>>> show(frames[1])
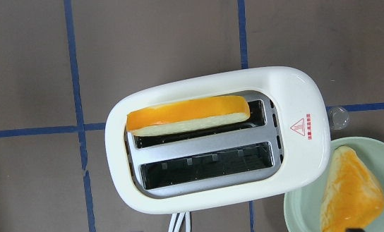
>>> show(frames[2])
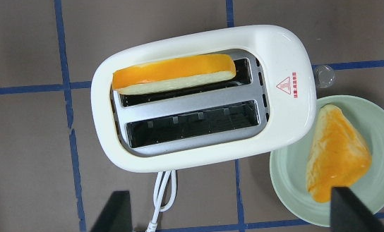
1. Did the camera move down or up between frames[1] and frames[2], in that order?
Down.
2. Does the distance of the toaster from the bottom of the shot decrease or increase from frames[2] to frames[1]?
Decrease.
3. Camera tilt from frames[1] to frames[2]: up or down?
Down.
